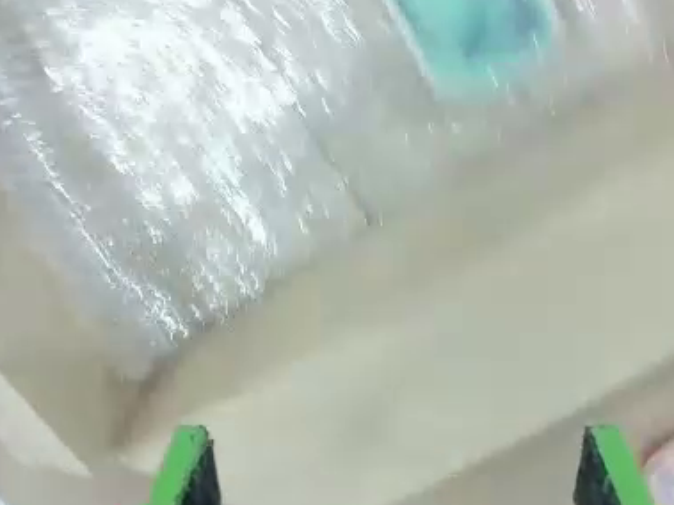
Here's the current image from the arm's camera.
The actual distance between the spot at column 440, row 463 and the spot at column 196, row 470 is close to 19.5 cm.
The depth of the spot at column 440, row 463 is 29.3 cm.
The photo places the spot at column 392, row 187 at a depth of 29.2 cm.
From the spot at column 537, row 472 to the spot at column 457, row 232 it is 18.9 cm.
